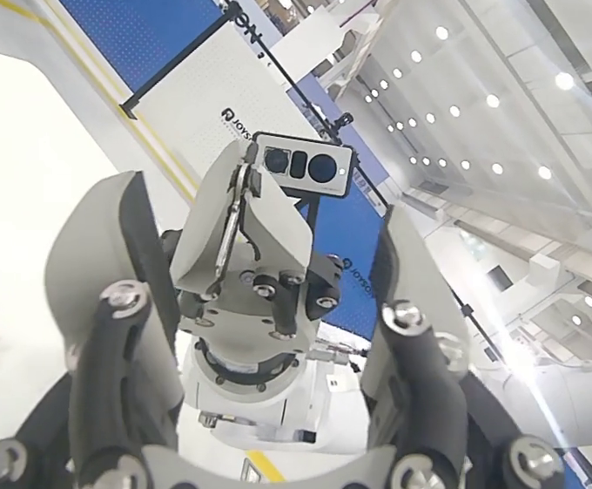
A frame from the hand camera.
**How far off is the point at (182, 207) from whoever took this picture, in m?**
3.141 m

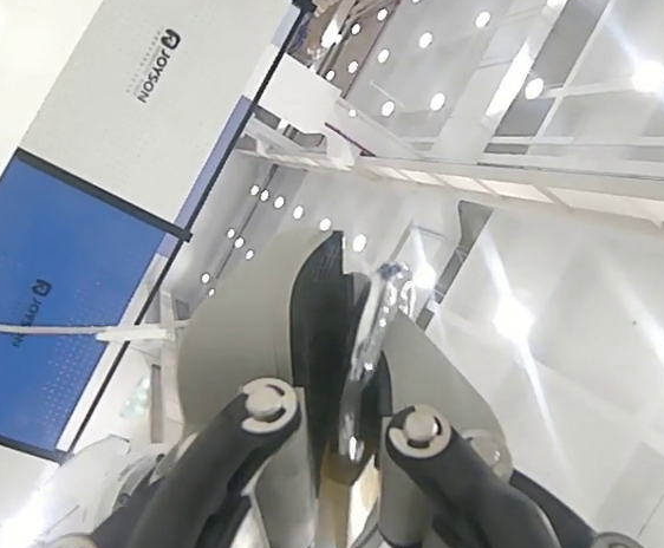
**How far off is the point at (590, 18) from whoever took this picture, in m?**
7.917 m

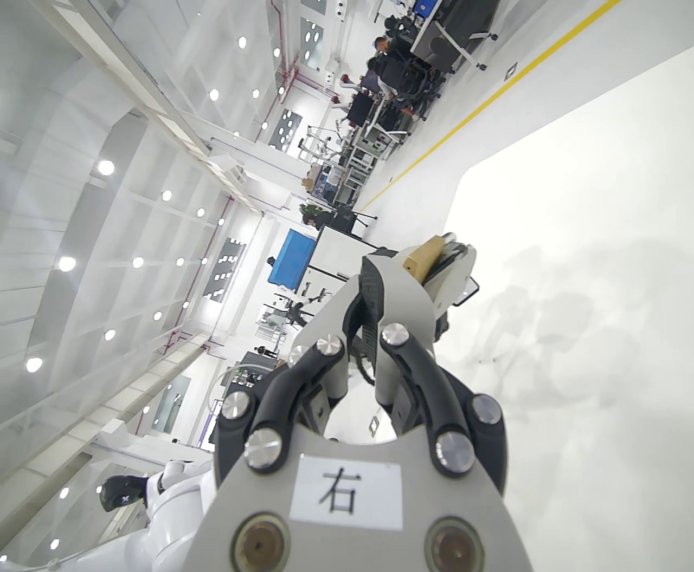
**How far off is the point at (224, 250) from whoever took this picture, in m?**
6.142 m

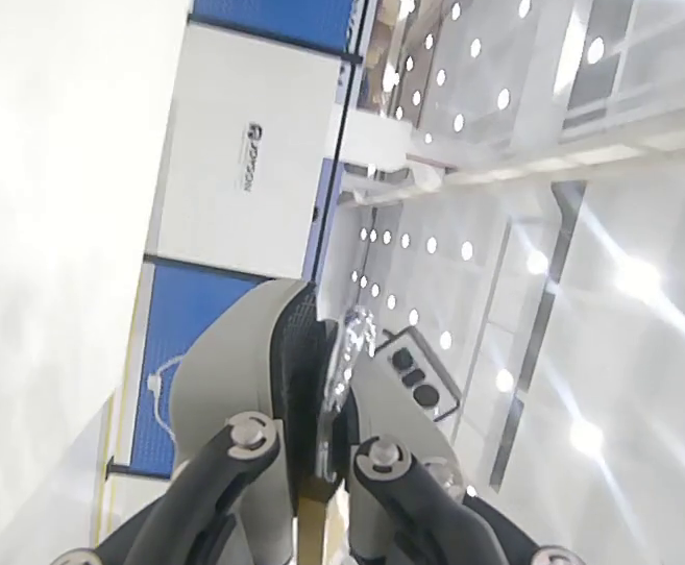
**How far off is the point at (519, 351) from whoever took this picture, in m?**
8.136 m

